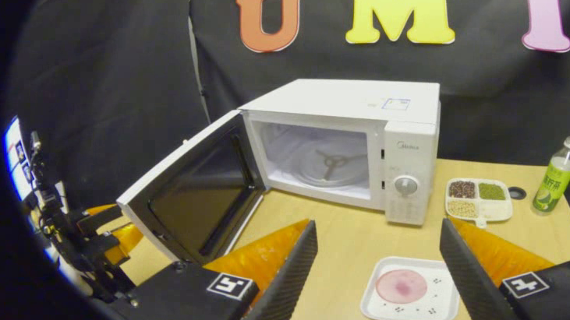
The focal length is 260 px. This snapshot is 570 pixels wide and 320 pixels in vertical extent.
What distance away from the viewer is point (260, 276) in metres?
0.10

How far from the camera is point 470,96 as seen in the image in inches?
23.28

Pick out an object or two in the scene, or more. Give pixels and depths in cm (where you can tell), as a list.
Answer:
- door [196,192]
- sectioned dish [478,198]: 44.4 cm
- plate [411,300]: 31.3 cm

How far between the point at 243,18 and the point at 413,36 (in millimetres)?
677

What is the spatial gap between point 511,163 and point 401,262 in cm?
63.5

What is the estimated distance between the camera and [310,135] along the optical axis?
2.547ft

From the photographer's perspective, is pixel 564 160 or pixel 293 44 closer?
pixel 564 160

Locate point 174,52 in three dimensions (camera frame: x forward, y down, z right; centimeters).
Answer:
(86.8, -45.4, -50.0)

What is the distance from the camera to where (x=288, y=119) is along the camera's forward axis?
508mm

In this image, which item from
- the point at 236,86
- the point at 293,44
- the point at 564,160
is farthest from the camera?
the point at 236,86

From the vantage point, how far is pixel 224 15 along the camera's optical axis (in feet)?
2.94

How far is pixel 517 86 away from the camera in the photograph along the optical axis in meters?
0.47

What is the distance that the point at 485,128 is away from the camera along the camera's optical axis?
1.994 ft

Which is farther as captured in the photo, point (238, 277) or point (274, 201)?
point (274, 201)

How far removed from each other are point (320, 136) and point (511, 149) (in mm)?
668

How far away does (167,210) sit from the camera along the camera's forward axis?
40.1 cm

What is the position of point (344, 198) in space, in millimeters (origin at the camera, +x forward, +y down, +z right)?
(560, 104, 133)

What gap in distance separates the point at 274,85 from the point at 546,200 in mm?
987
